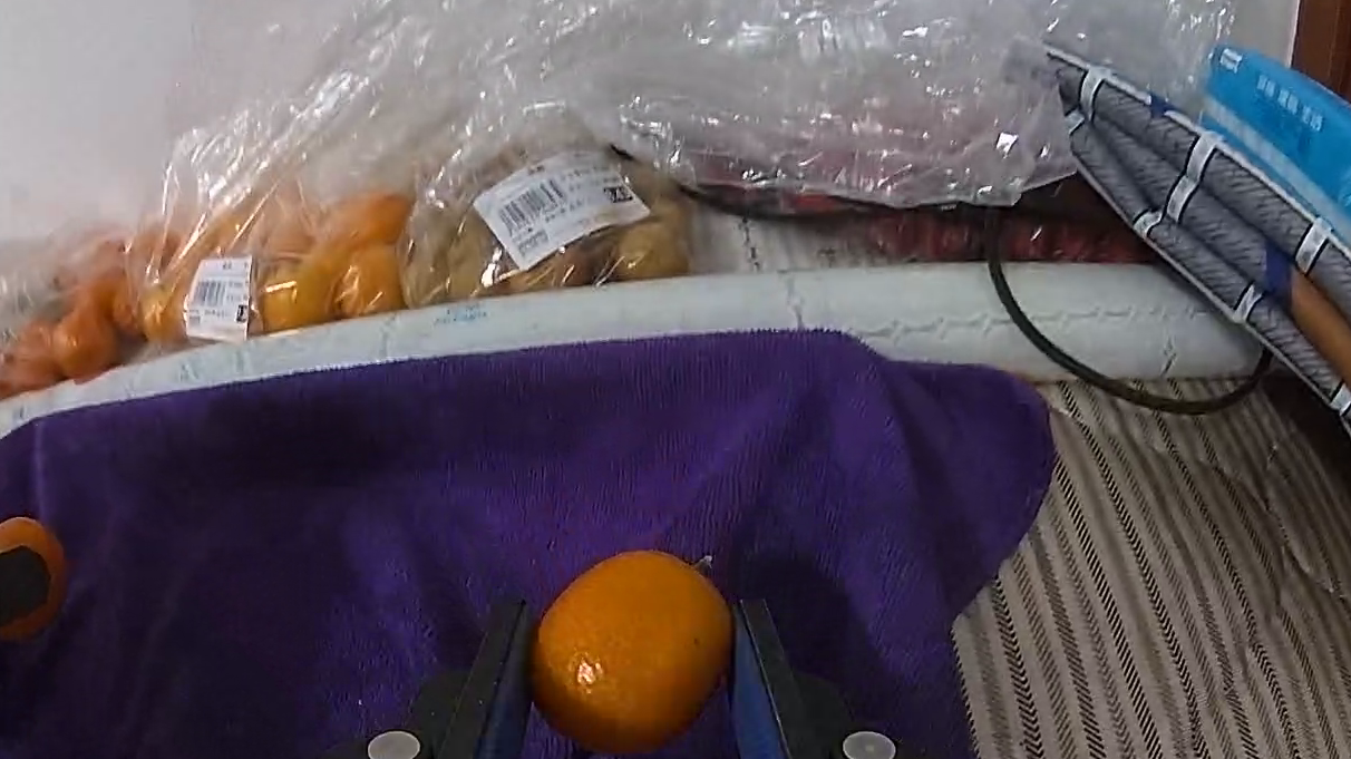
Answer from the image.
Operator: Depth reading at the orange @ x=632, y=649?
Robot: It's about 10.3 cm away.
Operator: The orange @ x=632, y=649: how wide?
Robot: I'd put it at 2.9 cm.
Operator: Looking at this photo, what's the depth of the purple towel @ x=280, y=553?
Robot: Depth: 18.6 cm.
